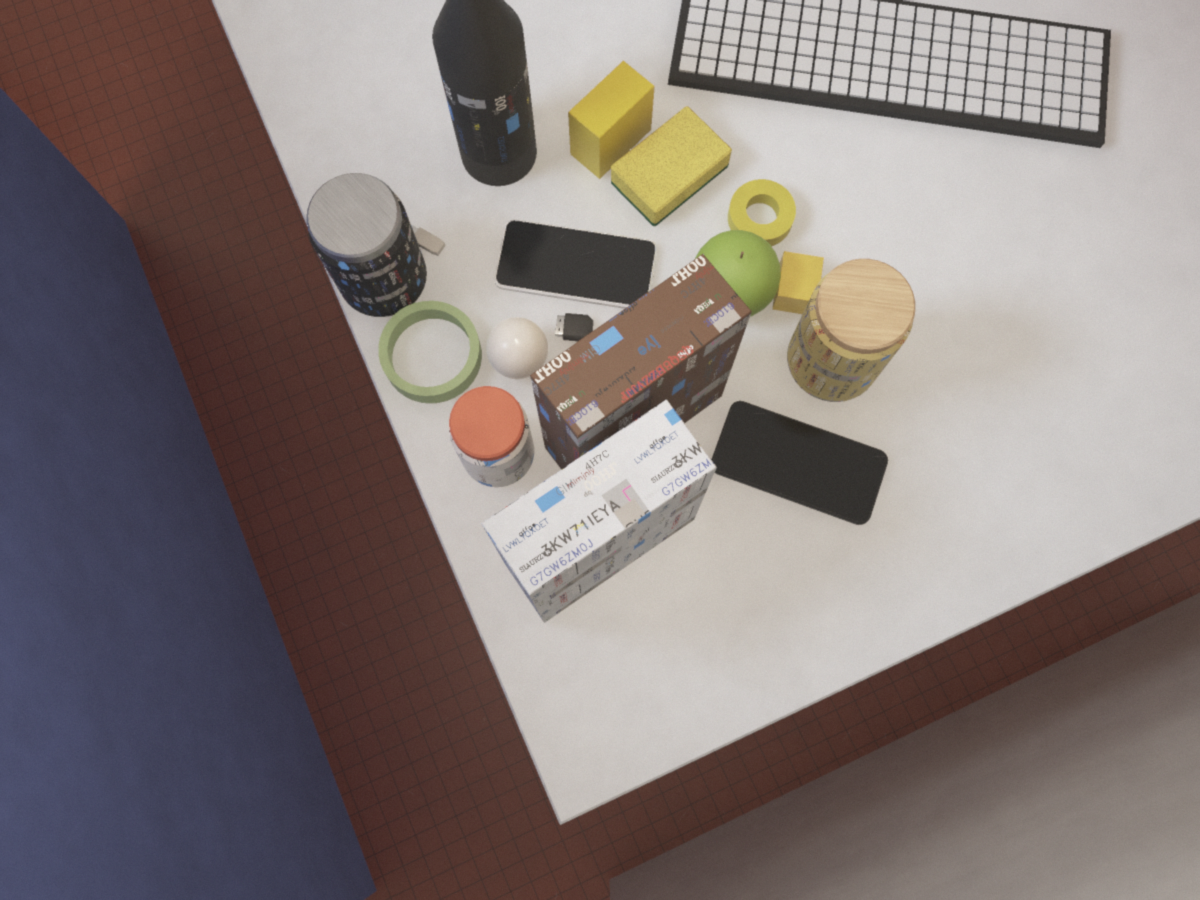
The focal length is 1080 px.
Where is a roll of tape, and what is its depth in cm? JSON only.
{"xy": [768, 197], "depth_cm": 104.6}
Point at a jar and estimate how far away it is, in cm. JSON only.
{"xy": [366, 244], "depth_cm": 90.5}
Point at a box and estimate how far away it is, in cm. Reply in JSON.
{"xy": [602, 510], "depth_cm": 77.7}
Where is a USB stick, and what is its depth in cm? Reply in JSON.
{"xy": [428, 241], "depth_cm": 104.2}
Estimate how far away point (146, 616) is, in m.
1.104
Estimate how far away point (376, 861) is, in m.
1.522
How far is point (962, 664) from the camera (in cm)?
158.9
